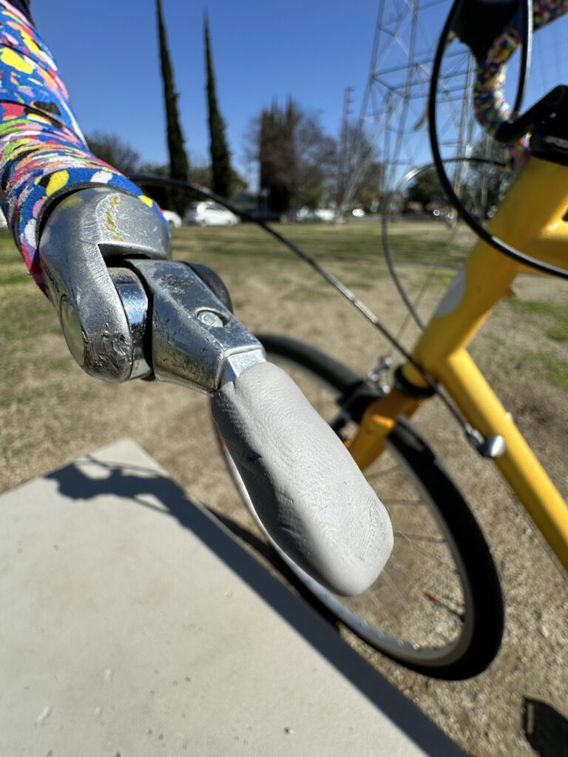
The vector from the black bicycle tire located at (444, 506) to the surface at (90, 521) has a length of 59.3 centimetres.
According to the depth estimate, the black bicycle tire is 62.7 centimetres from the camera.
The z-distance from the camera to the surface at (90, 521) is 83.0 centimetres.
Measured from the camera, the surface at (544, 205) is 46.6 centimetres away.
